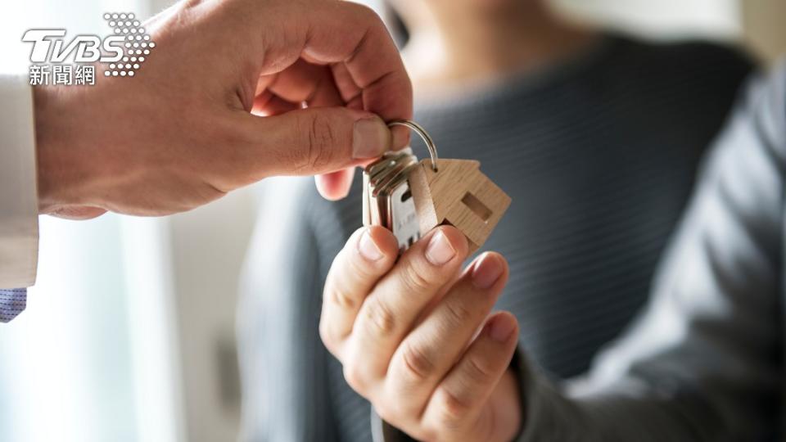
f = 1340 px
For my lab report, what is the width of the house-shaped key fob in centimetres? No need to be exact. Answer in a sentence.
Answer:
I'd estimate 4 cm.
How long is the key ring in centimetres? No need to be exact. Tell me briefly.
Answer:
Around 3 cm, longest side.
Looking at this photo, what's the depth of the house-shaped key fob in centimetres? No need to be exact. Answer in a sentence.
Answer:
I'd estimate 60 cm.
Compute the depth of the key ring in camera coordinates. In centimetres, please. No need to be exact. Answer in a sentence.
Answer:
It's about 62 cm away.
